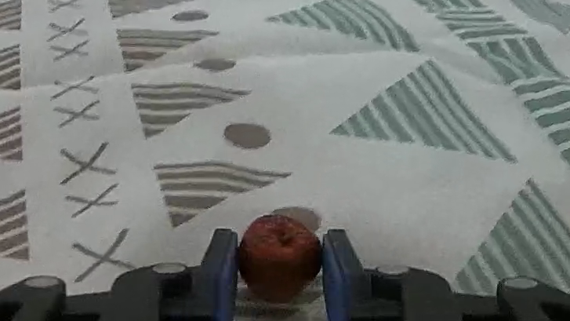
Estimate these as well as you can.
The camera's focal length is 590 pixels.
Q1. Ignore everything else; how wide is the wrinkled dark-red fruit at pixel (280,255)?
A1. Just about 2.1 cm.

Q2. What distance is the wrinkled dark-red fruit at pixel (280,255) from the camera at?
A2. Approximately 14.2 cm.

